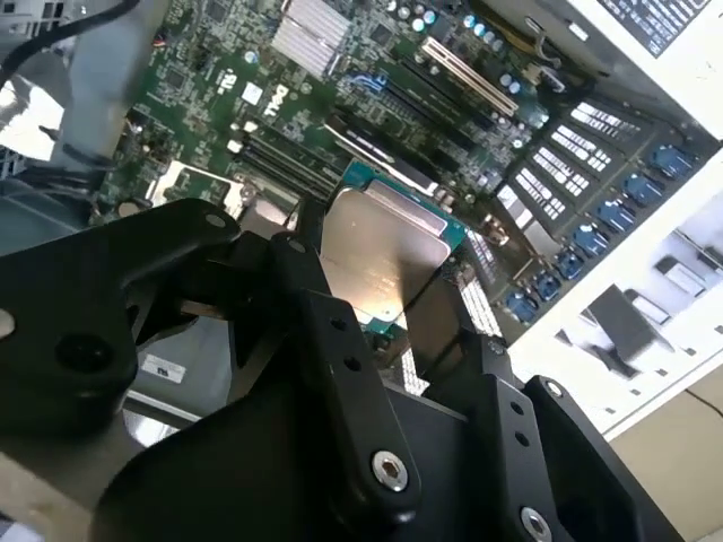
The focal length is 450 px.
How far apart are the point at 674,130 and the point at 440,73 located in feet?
0.530

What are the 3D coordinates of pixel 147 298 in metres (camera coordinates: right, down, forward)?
(-0.044, 0.006, 0.092)

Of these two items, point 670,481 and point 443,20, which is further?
point 670,481

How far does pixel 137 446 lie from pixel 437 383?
0.259 ft

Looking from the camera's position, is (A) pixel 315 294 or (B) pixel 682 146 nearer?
(A) pixel 315 294

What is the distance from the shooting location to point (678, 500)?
219.7 cm

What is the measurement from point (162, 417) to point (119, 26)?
289 millimetres

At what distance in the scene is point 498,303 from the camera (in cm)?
31.5

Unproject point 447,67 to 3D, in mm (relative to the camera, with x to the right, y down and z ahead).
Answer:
(63, -147, 322)

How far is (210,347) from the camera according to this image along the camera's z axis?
38.7 cm

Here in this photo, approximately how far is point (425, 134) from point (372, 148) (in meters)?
0.084

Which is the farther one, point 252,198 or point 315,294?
point 252,198

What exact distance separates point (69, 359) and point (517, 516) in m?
0.069

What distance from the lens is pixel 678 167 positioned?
239 mm

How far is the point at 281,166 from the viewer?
372 millimetres

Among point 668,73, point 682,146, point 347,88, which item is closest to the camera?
point 668,73

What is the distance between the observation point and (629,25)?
19.6cm

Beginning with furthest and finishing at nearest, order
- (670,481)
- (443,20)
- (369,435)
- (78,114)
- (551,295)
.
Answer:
(670,481) → (78,114) → (443,20) → (551,295) → (369,435)

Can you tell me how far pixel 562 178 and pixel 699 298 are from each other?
0.941ft

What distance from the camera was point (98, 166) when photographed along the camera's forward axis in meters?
0.387

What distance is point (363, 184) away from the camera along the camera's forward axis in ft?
0.443

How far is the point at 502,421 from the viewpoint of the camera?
3.31 inches

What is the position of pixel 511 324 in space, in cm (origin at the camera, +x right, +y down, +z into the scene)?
(10.5, 3.8, 31.0)
